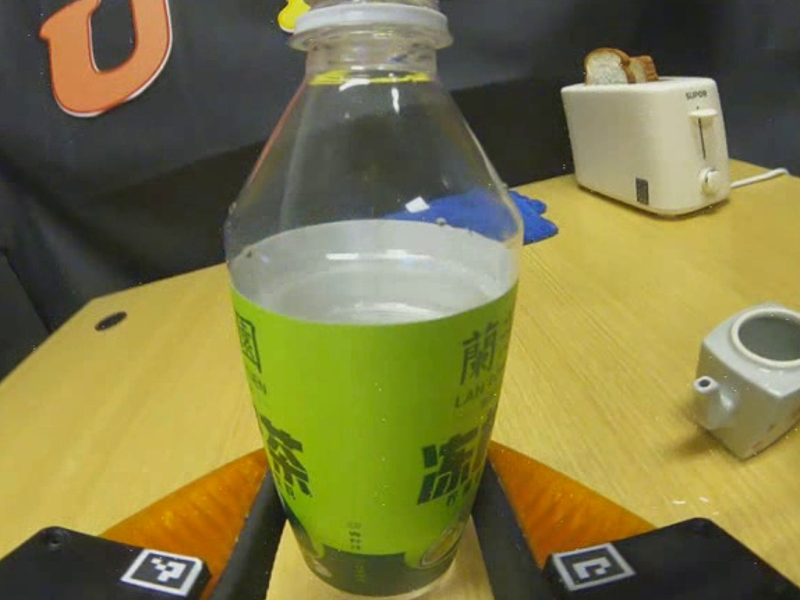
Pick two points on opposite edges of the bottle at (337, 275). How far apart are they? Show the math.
Physical size ≈ 5.5 cm
Edges: (228, 264), (514, 294)
Apparent size = √((514 − 228)² + (294 − 264)²) = 288 px
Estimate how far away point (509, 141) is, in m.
0.563
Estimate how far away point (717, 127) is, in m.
0.320
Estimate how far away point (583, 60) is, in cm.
50.7
